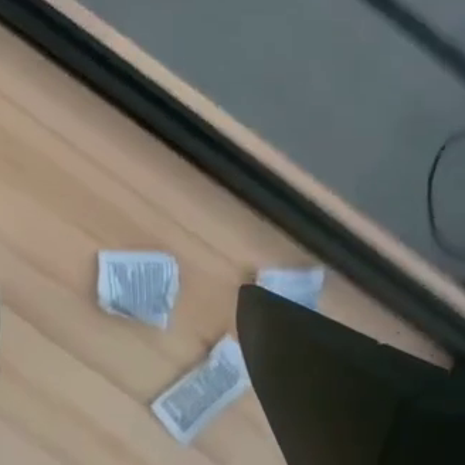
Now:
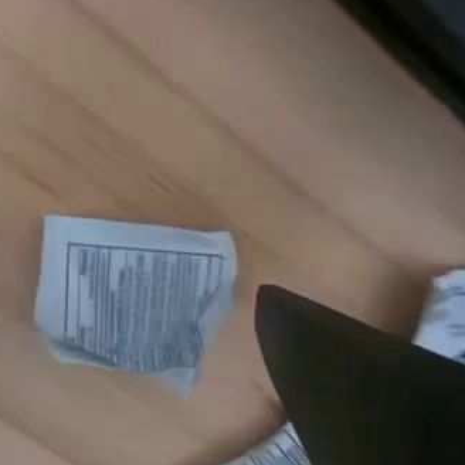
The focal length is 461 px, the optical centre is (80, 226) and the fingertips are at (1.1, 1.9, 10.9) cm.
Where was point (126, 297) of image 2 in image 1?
[135, 283]
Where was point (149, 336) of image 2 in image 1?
[146, 300]
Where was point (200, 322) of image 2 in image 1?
[166, 293]
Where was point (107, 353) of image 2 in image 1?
[129, 308]
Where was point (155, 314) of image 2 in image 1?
[147, 289]
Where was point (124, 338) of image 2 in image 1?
[135, 301]
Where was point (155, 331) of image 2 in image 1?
[148, 297]
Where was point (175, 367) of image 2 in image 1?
[158, 314]
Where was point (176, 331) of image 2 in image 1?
[157, 297]
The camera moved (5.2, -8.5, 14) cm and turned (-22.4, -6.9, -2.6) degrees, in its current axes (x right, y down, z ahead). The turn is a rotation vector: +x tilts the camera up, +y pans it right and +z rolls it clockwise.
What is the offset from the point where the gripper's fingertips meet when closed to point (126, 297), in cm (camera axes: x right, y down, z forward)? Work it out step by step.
Same point in image 1: (135, 283)
Lens distortion: small
Without the rotation = (135, 283) rotated by (22.4, 6.9, 2.6) degrees = (197, 102)
Shift in y = 102 - 297 = -195 px
Pixels from centre = 102 - 226 = -124 px
Depth = (focal length · move down - pixels from centre · move ahead) / shift = (461 · (-8.5) - (-124) · 14) / (-195) = (-3918.5 - (-1736)) / (-195) = -2182.5 / (-195) = 11.2 cm
Right of the camera = (x - centre x) · depth / focal length = (126 - 80) · 11.2 / 461 = 1.1 cm
Down from the camera = (y - centre y) · depth / focal length = (297 - 226) · 11.2 / 461 = 1.7 cm
From the fingertips = (right, down, depth) - fingertips = (1.1, 1.7, 11.2) - (1.1, 1.9, 10.9) = (0.0, -0.2, 0.3) cm
Would closing now pinch that exact spot? yes
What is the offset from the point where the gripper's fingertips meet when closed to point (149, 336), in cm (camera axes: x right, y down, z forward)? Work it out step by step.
Same point in image 1: (146, 300)
Lens distortion: small
Without the rotation = (146, 300) rotated by (22.4, 6.9, 2.6) degrees = (207, 121)
Shift in y = 121 - 336 = -215 px
Pixels from centre = 121 - 226 = -105 px
Depth = (focal length · move down - pixels from centre · move ahead) / shift = (461 · (-8.5) - (-105) · 14) / (-215) = (-3918.5 - (-1470)) / (-215) = -2448.5 / (-215) = 11.4 cm
Right of the camera = (x - centre x) · depth / focal length = (149 - 80) · 11.4 / 461 = 1.7 cm
Down from the camera = (y - centre y) · depth / focal length = (336 - 226) · 11.4 / 461 = 2.7 cm
From the fingertips = (right, down, depth) - fingertips = (1.7, 2.7, 11.4) - (1.1, 1.9, 10.9) = (0.6, 0.8, 0.5) cm
Would closing now pinch that exact spot? maybe
